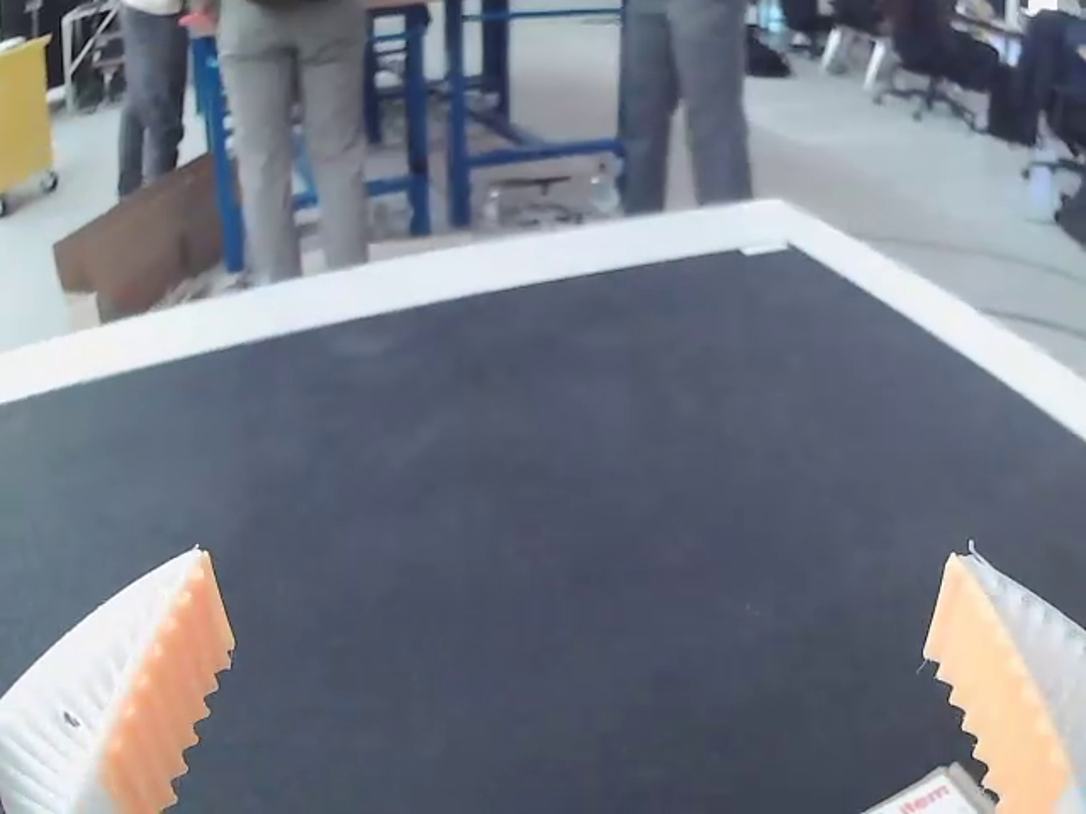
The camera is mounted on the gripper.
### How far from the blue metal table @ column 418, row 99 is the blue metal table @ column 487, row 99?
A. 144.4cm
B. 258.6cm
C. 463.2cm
A

